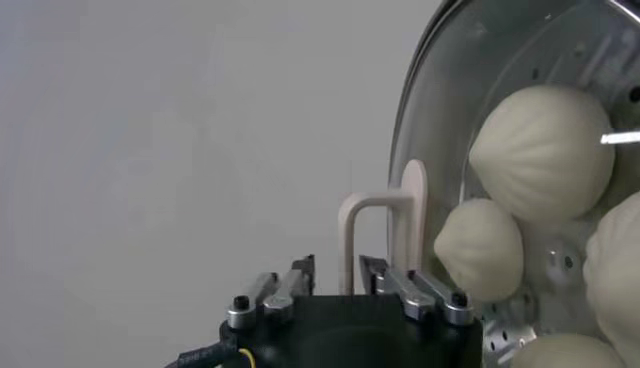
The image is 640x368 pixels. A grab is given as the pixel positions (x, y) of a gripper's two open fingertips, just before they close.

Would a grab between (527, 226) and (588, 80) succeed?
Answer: Yes

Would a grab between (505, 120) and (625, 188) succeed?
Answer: Yes

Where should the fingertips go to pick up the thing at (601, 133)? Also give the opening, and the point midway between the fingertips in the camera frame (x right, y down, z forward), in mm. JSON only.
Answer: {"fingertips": [[518, 220], [571, 73]], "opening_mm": 87, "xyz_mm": [124, -18, 184]}

